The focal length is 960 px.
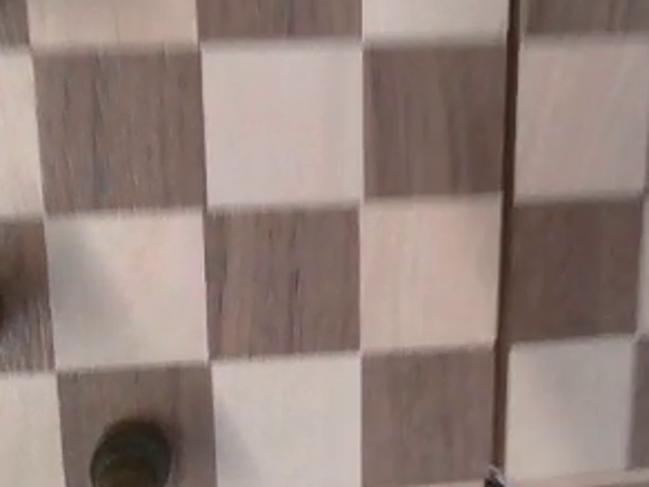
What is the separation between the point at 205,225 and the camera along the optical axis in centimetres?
18.2

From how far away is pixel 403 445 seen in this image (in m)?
0.20

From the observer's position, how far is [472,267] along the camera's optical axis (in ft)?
0.63

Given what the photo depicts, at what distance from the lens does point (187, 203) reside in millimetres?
180

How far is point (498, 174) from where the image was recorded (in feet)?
0.61

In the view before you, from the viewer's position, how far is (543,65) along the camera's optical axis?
183mm

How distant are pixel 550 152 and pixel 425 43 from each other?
3.3 centimetres

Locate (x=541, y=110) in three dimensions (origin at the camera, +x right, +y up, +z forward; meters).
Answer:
(0.042, 0.026, 0.185)

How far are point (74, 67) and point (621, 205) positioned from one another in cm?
11.0

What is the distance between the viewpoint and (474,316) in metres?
0.19

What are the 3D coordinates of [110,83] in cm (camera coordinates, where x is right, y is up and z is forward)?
(-3.9, 2.9, 17.3)

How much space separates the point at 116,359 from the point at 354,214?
0.178 ft

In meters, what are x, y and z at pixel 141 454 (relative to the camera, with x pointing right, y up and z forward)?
(-0.036, -0.041, 0.188)

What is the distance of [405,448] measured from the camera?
0.20m

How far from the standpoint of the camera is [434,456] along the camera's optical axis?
201 mm

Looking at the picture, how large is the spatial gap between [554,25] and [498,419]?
8.1 centimetres

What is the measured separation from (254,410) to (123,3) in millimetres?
83

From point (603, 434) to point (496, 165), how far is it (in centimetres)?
6.5
